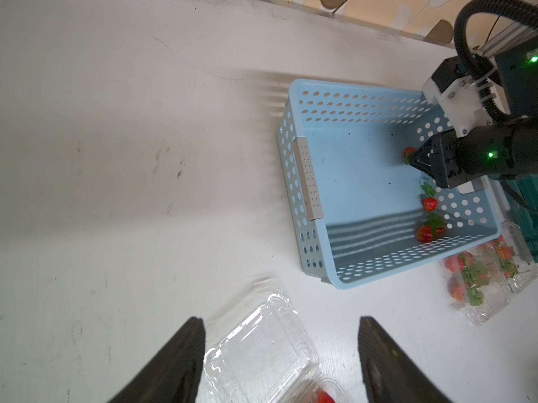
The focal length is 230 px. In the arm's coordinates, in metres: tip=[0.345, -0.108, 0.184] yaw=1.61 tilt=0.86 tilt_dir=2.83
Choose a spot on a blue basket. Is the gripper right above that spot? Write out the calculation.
Blue basket: pixel (349, 128)
Where the gripper would land: (223, 298)
Gap right in the picture ≈ 0.176 m
Gap up in the picture ≈ 0.237 m
Picture right, in the arm's axes = (cos(yaw), sin(yaw)) = (cos(1.61), sin(1.61)) = (-0.039, 0.999)
Picture up, in the arm's axes = (-sin(yaw), cos(yaw)) = (-0.999, -0.039)
Move = gap right · picture right + gap up · picture up = 0.176 · (-0.039, 0.999) + 0.237 · (-0.999, -0.039) = (-0.244, 0.167) m
Target = tip + move = (0.345, -0.108) + (-0.244, 0.167) = (0.101, 0.059) m
Length of the move = √((-0.244)² + 0.167²) = 0.296 m
Lined up (within 0.02 m)? 0.296 ≥ 0.02, so no
